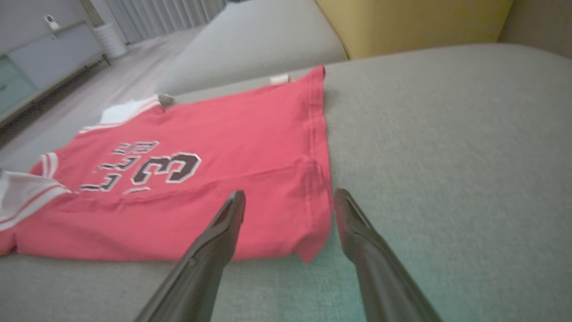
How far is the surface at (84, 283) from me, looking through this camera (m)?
0.181 m
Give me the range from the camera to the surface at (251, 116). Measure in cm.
27.5 cm
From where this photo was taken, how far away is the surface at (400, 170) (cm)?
18.9 cm
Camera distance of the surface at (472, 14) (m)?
0.414 m
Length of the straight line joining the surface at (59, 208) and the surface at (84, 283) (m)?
0.093 m
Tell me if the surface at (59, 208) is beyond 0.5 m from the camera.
No
